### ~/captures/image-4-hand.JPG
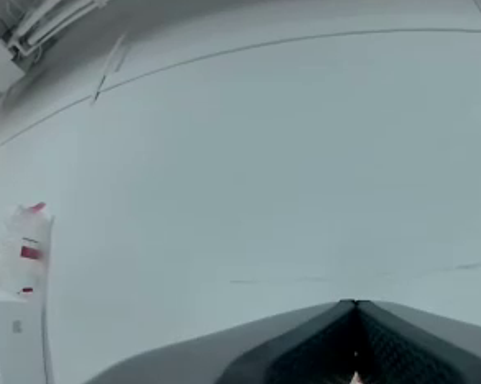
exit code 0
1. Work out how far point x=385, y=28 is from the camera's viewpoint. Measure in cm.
Around 88.3 cm.
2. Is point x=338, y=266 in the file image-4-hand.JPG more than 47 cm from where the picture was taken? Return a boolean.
true
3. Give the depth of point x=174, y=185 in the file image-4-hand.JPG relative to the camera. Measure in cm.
105.4 cm.
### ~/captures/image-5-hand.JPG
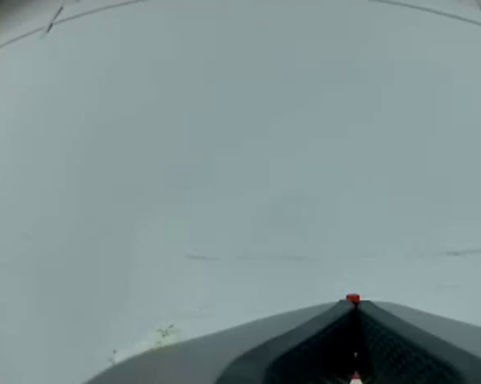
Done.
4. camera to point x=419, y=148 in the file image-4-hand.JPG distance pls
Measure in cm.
66.0 cm, roughly.
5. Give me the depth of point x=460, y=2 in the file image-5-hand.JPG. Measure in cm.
That's 72.3 cm.
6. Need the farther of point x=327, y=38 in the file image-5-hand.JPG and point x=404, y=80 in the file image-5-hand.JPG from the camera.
Farther: point x=327, y=38 in the file image-5-hand.JPG
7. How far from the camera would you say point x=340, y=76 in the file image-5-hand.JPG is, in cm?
It's 72.7 cm away.
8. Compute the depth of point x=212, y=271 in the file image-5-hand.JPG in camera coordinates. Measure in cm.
Close to 66.8 cm.
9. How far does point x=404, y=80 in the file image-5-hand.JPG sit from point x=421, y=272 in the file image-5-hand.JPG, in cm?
Somewhere around 64.8 cm.
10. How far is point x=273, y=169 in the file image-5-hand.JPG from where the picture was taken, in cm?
Around 69.7 cm.
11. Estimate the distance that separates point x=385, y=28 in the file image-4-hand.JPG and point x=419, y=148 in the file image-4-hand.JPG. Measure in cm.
Somewhere around 67.1 cm.
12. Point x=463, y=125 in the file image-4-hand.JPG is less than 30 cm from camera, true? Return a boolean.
false
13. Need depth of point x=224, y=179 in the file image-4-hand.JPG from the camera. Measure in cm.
Looks like 95.6 cm.
